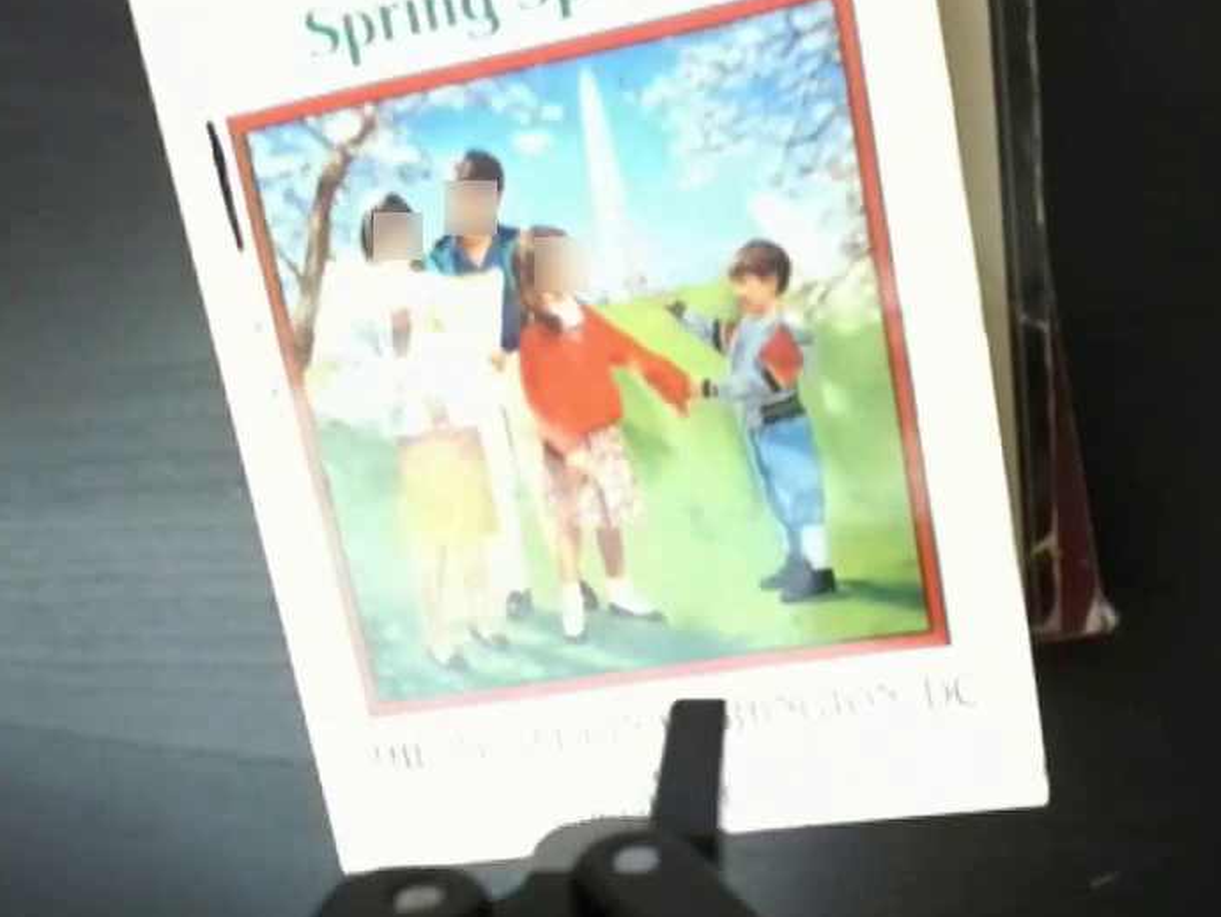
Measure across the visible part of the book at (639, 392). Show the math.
Real span ≈ 14.2 cm
Endpoints: (240, 447), (989, 344)
Span in pixels = √((989 − 240)² + (447 − 344)²) = 756 px
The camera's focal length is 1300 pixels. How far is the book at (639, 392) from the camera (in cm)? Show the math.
Depth = focal length × real span ÷ span in pixels = 1300 × 14.2 ÷ 756 = 24.4 cm
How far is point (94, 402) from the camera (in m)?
0.275
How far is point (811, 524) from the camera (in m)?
0.236
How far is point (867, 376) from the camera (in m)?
0.229
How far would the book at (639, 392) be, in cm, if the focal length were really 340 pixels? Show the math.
Depth = focal length × real span ÷ span in pixels = 340 × 14.2 ÷ 756 = 6.4 cm
